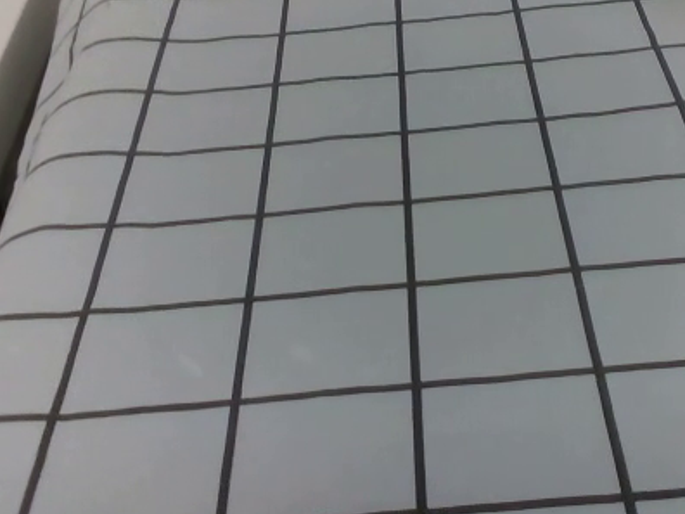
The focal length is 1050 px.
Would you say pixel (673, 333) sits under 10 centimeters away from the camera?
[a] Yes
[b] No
[b] No
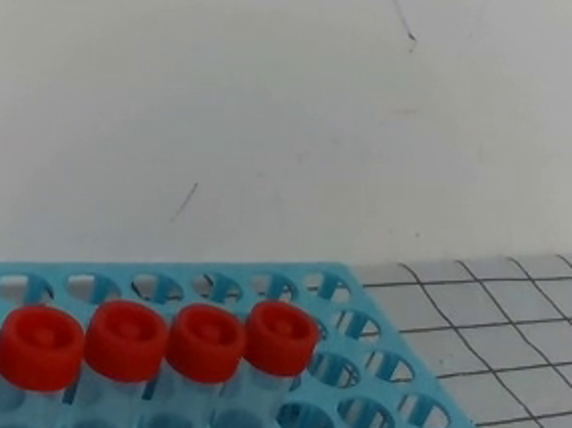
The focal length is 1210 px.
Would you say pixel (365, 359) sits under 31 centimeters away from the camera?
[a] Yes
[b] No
[b] No
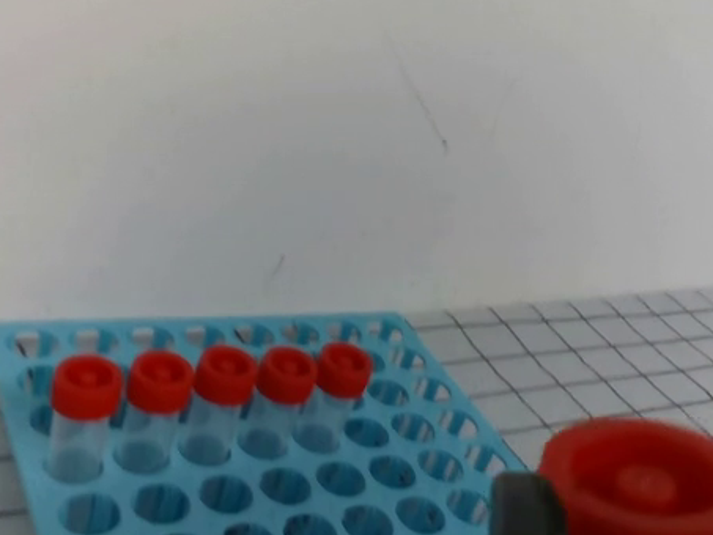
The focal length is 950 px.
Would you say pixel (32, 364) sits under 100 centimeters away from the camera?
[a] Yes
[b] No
[a] Yes
